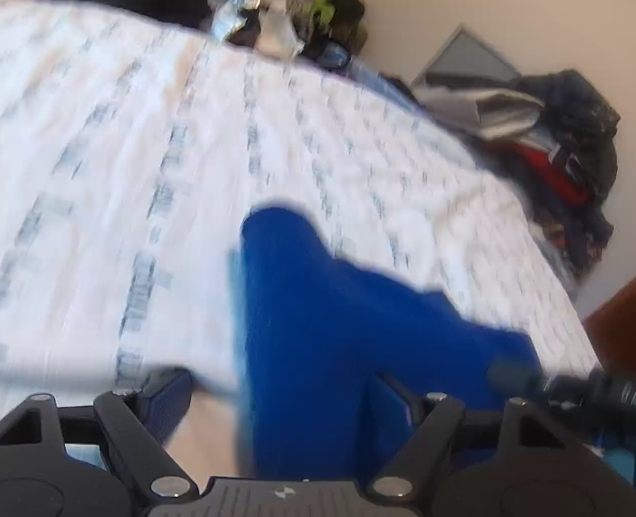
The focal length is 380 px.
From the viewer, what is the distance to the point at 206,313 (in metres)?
0.18

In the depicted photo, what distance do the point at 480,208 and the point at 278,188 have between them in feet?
1.39

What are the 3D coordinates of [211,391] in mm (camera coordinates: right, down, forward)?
(-46, 58, 152)

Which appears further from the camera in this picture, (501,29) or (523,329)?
(501,29)

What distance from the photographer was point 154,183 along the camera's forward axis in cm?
22.3

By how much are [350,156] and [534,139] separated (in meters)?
1.38

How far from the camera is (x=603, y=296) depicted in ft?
5.45

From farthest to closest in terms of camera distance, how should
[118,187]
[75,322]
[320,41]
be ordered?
1. [320,41]
2. [118,187]
3. [75,322]

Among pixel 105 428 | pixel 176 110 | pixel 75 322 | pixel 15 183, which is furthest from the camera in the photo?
pixel 176 110

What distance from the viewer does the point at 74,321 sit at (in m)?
0.14

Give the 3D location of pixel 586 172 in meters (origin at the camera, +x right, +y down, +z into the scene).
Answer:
(1.163, -0.392, 1.302)

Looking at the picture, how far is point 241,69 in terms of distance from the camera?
0.46 metres

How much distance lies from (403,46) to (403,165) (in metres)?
2.17

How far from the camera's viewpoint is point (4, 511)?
0.114 ft

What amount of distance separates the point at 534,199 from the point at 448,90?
673mm

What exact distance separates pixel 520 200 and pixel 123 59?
5.377 ft

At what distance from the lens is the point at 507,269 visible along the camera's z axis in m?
0.48

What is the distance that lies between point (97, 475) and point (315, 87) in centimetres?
59.0

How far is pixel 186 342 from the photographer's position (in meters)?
0.16

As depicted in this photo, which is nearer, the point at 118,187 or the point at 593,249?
the point at 118,187

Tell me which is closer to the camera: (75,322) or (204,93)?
(75,322)

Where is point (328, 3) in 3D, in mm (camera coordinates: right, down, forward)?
(115, -1759, 2181)

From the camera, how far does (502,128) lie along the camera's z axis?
1.38m
